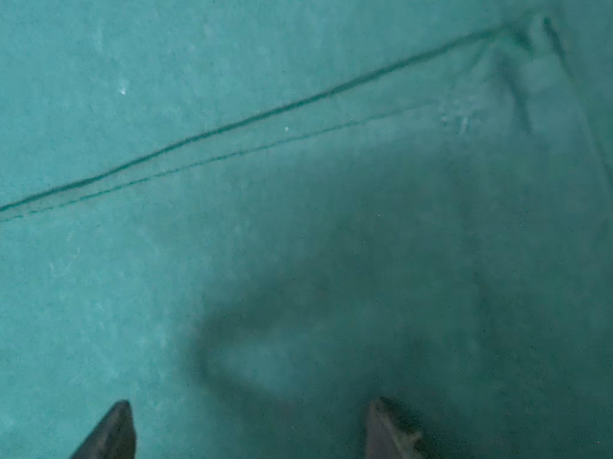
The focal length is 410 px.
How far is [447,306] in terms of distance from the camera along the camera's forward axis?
0.102 metres

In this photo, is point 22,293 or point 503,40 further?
point 22,293

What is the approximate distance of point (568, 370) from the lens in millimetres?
97

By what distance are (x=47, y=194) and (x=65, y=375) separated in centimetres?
5.5

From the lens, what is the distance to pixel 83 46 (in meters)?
0.126

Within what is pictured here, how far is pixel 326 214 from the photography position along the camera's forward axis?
0.352ft

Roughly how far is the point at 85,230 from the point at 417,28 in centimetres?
10.9

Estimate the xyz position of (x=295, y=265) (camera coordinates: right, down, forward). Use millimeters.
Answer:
(-4, 9, 109)

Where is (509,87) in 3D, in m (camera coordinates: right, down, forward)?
(0.045, -0.030, 0.098)

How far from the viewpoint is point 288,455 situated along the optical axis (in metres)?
0.110

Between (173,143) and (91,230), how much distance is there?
37 mm

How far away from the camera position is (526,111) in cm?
9.8

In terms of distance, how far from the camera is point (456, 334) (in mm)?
102

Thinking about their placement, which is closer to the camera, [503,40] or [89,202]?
[503,40]

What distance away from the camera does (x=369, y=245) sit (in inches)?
4.15

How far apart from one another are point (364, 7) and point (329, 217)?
2.03 inches

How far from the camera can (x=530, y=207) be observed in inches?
3.88

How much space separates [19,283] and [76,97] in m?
0.061

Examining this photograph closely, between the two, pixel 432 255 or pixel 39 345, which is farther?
pixel 39 345

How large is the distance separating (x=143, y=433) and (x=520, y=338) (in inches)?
4.02

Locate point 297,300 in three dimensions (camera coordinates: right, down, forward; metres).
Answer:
(-0.003, 0.017, 0.109)
